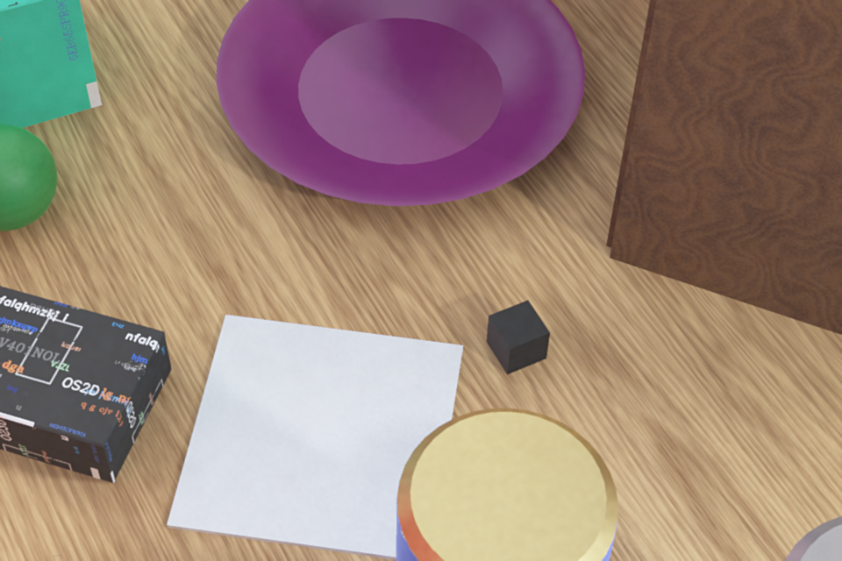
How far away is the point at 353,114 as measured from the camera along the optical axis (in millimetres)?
711

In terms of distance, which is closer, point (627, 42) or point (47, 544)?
point (47, 544)

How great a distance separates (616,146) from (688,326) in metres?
0.104

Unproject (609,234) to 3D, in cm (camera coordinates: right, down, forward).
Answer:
(8.1, -2.0, 66.5)

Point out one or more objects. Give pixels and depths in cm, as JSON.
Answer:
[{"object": "block", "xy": [517, 337], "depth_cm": 61.8}, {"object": "tile", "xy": [310, 434], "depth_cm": 60.7}]

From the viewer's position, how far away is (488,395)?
2.042ft

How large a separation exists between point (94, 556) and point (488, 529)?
0.193 m

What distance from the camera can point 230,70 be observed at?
709 millimetres

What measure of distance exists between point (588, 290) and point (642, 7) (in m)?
0.182

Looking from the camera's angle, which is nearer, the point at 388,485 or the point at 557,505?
the point at 557,505

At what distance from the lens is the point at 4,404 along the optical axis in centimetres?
58.3

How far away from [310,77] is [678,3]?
22.9 centimetres

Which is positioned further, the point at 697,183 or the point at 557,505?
the point at 697,183

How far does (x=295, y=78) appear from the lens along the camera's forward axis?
72.4 centimetres

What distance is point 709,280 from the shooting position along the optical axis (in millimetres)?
652

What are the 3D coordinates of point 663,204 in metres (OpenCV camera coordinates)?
(0.099, -0.031, 0.628)

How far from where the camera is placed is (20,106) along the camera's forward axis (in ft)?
2.286

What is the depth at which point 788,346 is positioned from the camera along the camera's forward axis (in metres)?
0.640
